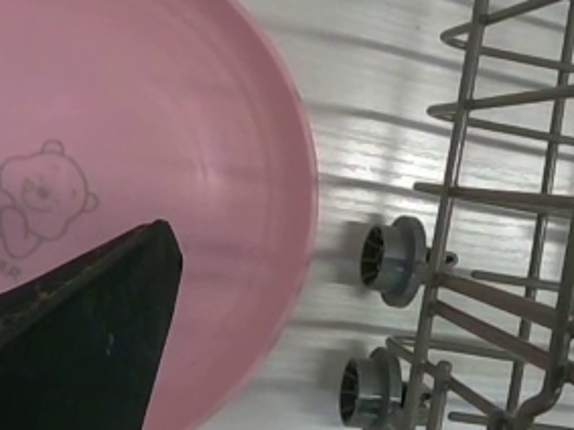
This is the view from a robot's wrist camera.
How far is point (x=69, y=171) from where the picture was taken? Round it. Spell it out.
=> Thirty-one centimetres
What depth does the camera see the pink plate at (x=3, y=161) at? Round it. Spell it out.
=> Thirty centimetres
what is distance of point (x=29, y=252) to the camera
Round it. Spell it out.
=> Thirty-one centimetres
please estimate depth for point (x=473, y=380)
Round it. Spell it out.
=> Thirty-four centimetres
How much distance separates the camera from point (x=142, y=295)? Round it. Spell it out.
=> Fourteen centimetres
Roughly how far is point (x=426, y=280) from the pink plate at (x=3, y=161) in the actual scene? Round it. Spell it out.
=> Sixteen centimetres
